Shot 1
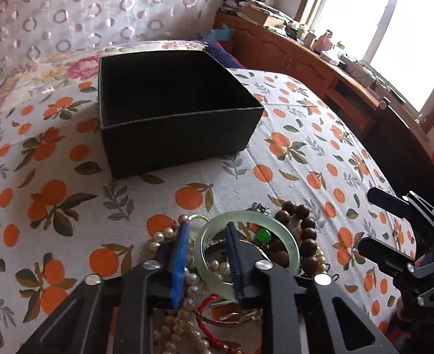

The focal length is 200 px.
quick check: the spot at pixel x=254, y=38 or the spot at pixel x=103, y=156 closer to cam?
spot at pixel x=103, y=156
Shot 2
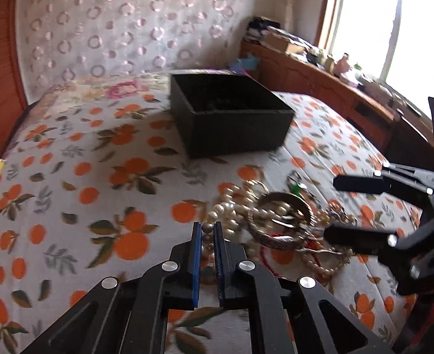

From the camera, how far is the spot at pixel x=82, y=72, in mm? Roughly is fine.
1415
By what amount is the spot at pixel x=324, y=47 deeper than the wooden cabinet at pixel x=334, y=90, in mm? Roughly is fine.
328
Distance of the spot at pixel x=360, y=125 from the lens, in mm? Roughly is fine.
1021
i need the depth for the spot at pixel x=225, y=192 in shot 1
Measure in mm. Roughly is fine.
165
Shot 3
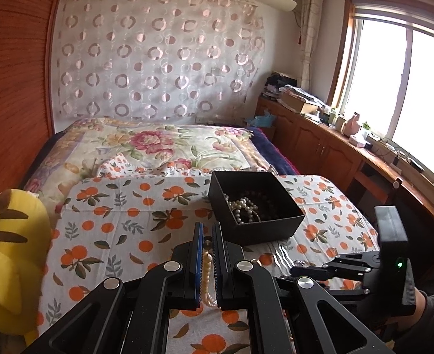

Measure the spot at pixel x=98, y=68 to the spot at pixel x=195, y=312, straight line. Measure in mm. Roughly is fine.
2139
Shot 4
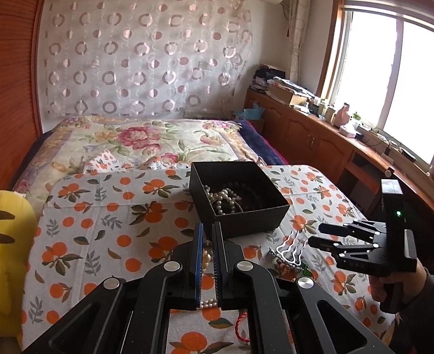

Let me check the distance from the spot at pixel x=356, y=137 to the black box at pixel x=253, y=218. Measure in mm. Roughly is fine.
1618
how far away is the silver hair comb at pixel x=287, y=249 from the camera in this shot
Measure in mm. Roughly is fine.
285
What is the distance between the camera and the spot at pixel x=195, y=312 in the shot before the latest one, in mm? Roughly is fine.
191
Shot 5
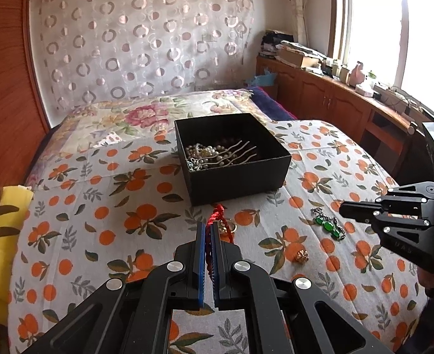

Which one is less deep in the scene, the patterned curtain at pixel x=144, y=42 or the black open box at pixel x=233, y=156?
black open box
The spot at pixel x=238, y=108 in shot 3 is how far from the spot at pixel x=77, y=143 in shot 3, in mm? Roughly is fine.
1833
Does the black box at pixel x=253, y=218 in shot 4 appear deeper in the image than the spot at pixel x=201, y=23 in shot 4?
no
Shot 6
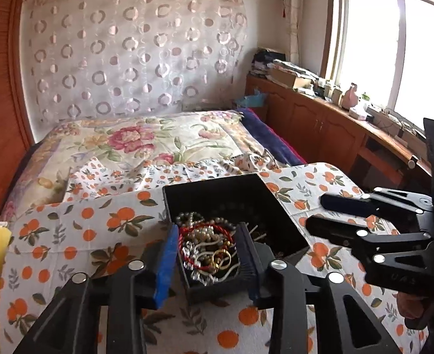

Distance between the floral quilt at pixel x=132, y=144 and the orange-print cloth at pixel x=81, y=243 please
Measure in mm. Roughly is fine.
824
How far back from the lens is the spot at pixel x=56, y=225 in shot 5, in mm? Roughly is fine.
193
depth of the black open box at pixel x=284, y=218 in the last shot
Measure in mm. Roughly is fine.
212
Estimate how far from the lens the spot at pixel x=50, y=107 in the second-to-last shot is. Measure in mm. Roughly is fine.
1453
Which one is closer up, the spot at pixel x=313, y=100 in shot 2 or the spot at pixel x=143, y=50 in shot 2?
spot at pixel x=313, y=100 in shot 2
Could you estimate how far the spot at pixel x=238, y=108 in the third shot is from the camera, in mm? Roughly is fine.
2241
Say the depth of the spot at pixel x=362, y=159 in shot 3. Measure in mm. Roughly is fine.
1115
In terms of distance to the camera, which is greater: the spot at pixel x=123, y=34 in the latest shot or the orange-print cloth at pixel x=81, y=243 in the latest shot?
spot at pixel x=123, y=34 in the latest shot
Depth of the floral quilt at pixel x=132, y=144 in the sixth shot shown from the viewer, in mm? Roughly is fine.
939
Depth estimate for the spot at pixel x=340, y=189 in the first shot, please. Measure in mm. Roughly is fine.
211
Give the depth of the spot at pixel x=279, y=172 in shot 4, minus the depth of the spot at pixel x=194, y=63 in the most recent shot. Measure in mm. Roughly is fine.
-1273
